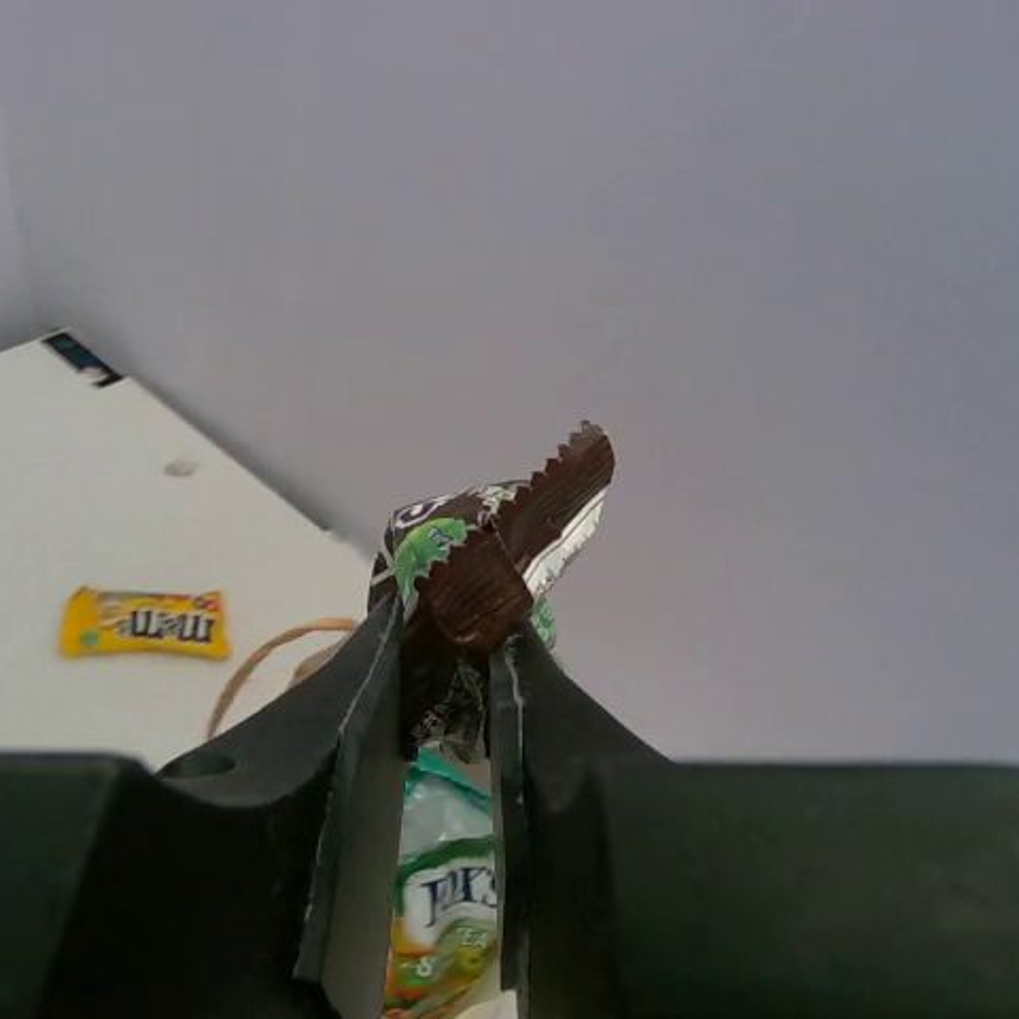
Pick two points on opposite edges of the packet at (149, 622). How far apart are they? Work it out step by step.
Physical span ≈ 13.0 cm
Opposite edges: (64, 622), (223, 622)
Span in pixels = 223 − 64 = 159 px
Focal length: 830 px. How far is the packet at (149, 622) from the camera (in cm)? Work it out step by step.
Distance from the camera = focal length × physical span / span in pixels = 830 × 13.0 / 159 = 67.9 cm
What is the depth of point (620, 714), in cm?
74.0
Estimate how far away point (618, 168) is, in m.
0.493
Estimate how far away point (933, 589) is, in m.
0.505
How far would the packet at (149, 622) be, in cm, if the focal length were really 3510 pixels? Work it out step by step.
Distance from the camera = focal length × physical span / span in pixels = 3510 × 13.0 / 159 = 287.0 cm
